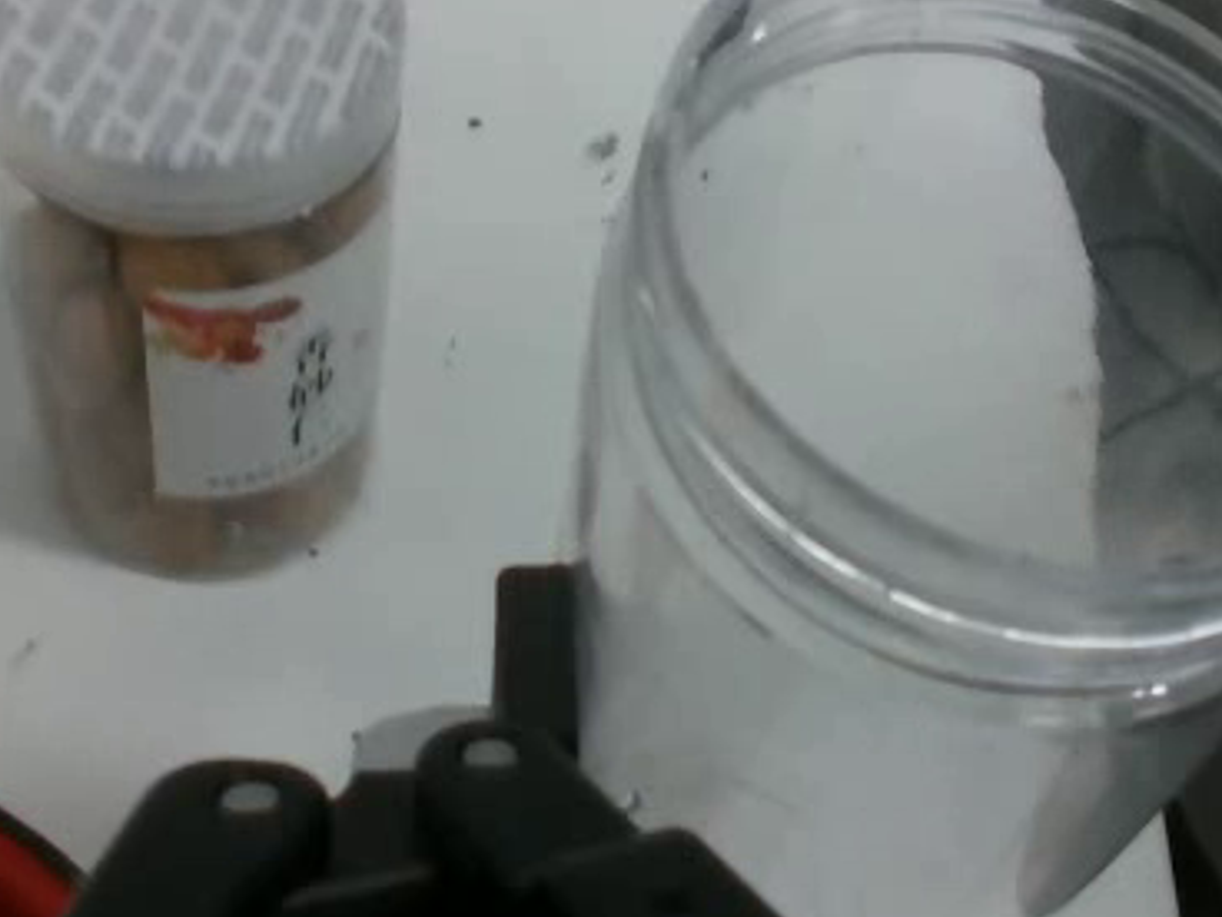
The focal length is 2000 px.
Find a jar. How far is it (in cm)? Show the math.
Location: (184, 18)
Edge pixels: (1, 214), (386, 214)
Span in pixels = 386 - 1 = 385 px
True span ≈ 5.8 cm
Distance = focal length × true span / span in pixels = 2000 × 5.8 / 385 = 30.1 cm
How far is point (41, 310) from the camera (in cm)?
32.3
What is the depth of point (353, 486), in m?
0.381
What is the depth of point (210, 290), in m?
0.301
